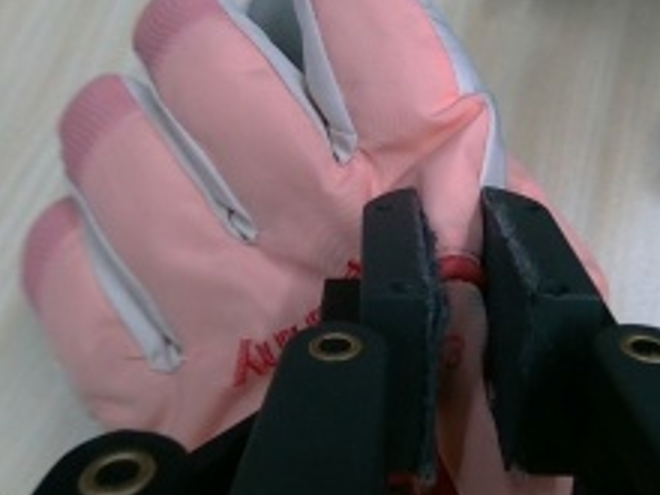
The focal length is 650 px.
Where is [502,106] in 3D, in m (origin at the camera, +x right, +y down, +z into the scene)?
(0.058, -0.047, 0.211)

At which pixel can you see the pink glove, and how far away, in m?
(253,130), 0.122 m

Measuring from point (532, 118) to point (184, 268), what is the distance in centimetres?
13.4

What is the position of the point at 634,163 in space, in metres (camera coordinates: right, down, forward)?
(0.099, -0.027, 0.201)

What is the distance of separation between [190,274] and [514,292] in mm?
66

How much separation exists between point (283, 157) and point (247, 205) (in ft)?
0.044

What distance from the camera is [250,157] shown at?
0.123 m

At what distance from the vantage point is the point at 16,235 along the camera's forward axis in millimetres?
205

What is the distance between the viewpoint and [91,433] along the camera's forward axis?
18.4 cm

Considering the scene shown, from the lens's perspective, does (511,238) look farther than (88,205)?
No

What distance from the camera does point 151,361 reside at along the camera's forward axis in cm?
13.2

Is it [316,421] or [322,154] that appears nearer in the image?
[316,421]

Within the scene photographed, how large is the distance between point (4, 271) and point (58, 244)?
0.235 feet

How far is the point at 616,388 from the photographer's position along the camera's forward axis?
0.064 meters

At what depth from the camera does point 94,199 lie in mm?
135

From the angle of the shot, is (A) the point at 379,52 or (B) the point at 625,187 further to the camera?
(B) the point at 625,187

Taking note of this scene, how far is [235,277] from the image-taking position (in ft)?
0.407

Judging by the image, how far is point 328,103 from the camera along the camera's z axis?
0.396ft
